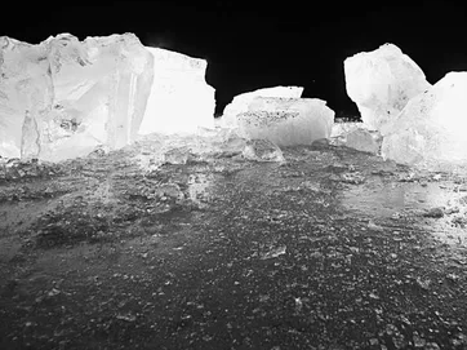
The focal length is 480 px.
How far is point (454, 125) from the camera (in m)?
1.08
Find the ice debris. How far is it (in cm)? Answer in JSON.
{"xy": [87, 94], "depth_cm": 109.5}
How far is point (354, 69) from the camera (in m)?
1.53
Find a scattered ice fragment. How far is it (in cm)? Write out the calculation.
Pixel: (285, 120)
Edge pixels: (238, 120), (333, 122)
Size in pixels = sqrt((333 - 238)^2 + (122 - 120)^2) = 95 px
True size ≈ 27.9 cm
Distance = focal length * true size / size in pixels = 480 * 27.9 / 95 = 141.0 cm
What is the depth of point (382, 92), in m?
1.49
